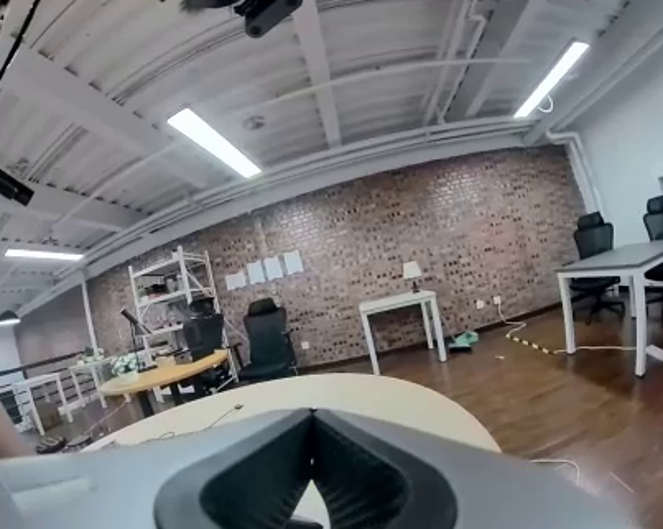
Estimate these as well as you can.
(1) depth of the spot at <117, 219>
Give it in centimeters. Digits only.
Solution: 284.7
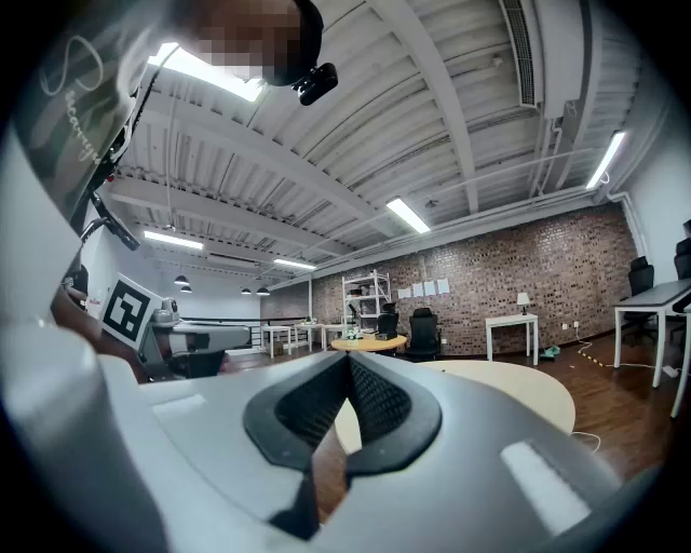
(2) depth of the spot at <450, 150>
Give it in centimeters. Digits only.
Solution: 156.6
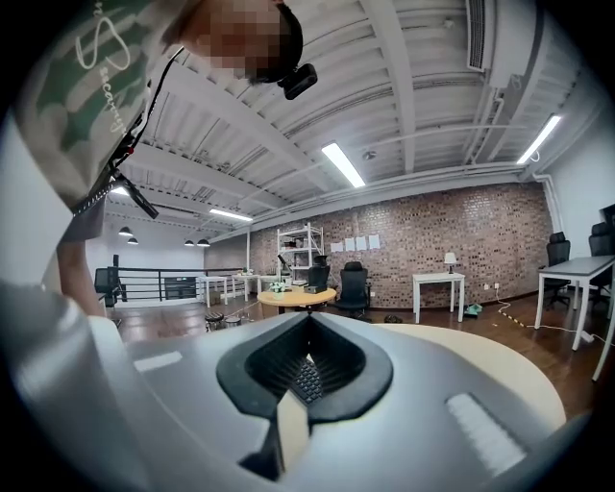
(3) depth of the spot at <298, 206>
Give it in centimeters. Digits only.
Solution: 356.6
